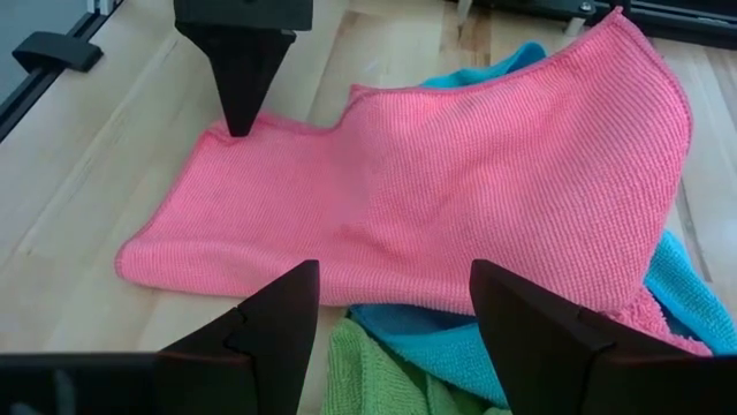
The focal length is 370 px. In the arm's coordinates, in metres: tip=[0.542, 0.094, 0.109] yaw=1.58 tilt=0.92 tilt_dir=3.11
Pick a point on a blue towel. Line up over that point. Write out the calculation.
Blue towel: at (431, 336)
Going straight down, the gripper lands at: (377, 338)
Error right in the picture ≈ 0.024 m
Error up in the picture ≈ 0.001 m
Picture right, in the arm's axes = (cos(yaw), sin(yaw)) = (cos(1.58), sin(1.58)) = (-0.009, 1.000)
Picture up, in the arm's axes = (-sin(yaw), cos(yaw)) = (-1.000, -0.009)
Move = error right × picture right + error up × picture up = 0.024 × (-0.009, 1.000) + 0.001 × (-1.000, -0.009) = (-0.001, 0.024) m
Goal = tip + move = (0.542, 0.094) + (-0.001, 0.024) = (0.541, 0.118) m
Distance to move = √((-0.001)² + 0.024²) = 0.024 m
Lined up before the move (within 0.02 m)? 0.024 ≥ 0.02, so no
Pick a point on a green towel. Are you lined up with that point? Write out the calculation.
Green towel: at (380, 385)
Going straight down, the gripper lands at: (377, 338)
Error right in the picture ≈ 0.000 m
Error up in the picture ≈ -0.021 m
Picture right, in the arm's axes = (cos(yaw), sin(yaw)) = (cos(1.58), sin(1.58)) = (-0.009, 1.000)
Picture up, in the arm's axes = (-sin(yaw), cos(yaw)) = (-1.000, -0.009)
Move = error right × picture right + error up × picture up = 0.000 × (-0.009, 1.000) + (-0.021) × (-1.000, -0.009) = (0.021, 0.000) m
Goal = tip + move = (0.542, 0.094) + (0.021, 0.000) = (0.563, 0.094) m
Distance to move = √(0.021² + 0.000²) = 0.021 m
Lined up (within 0.02 m)? 0.021 ≥ 0.02, so no
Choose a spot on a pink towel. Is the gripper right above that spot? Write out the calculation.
Pink towel: at (513, 171)
Going straight down, the gripper lands at: (377, 338)
Error right in the picture ≈ 0.064 m
Error up in the picture ≈ 0.071 m
Picture right, in the arm's axes = (cos(yaw), sin(yaw)) = (cos(1.58), sin(1.58)) = (-0.009, 1.000)
Picture up, in the arm's axes = (-sin(yaw), cos(yaw)) = (-1.000, -0.009)
Move = error right × picture right + error up × picture up = 0.064 × (-0.009, 1.000) + 0.071 × (-1.000, -0.009) = (-0.072, 0.063) m
Goal = tip + move = (0.542, 0.094) + (-0.072, 0.063) = (0.470, 0.157) m
Distance to move = √((-0.072)² + 0.063²) = 0.096 m
Lined up (within 0.02 m)? 0.096 ≥ 0.02, so no
